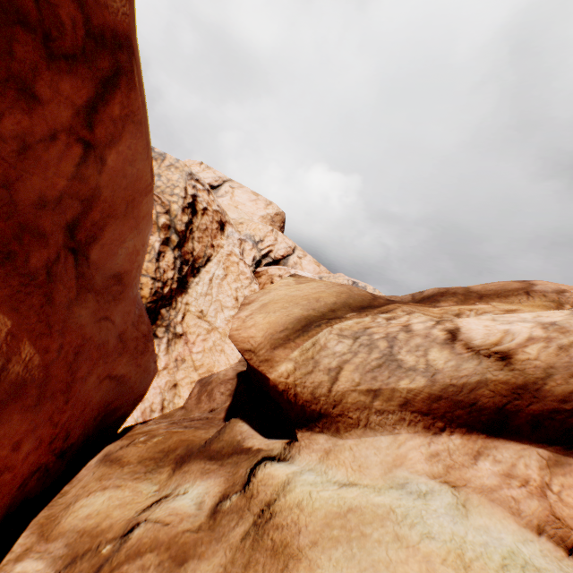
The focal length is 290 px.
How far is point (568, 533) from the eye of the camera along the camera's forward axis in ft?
8.52

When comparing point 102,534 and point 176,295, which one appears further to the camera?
point 176,295

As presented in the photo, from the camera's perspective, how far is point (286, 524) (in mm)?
2893

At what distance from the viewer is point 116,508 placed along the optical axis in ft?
12.4

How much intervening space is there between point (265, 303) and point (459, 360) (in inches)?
122

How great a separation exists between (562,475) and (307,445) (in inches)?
106

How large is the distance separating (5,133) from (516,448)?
6156 mm

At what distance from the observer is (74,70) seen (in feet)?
10.6

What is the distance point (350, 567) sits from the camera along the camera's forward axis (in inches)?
94.7

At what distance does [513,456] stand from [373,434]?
57.6 inches

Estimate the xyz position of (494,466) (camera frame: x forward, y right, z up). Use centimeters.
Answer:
(309, 224, -193)

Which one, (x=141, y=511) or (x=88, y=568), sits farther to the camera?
(x=141, y=511)

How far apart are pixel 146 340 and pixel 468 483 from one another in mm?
7469

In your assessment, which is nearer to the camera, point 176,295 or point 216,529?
point 216,529

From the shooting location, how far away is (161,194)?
25.4 m

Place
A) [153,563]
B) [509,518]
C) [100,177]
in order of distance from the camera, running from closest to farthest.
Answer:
1. [509,518]
2. [153,563]
3. [100,177]

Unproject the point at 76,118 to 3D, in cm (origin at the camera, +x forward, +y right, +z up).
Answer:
(345, -253, 202)

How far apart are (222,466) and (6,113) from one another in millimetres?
4824

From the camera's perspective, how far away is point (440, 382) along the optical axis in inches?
132

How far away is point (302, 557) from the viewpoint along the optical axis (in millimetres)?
2572

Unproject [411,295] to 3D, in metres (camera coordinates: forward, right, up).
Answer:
(7.98, 3.48, -0.26)

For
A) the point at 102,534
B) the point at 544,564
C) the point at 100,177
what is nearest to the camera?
the point at 544,564

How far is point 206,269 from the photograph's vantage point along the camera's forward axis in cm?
2964
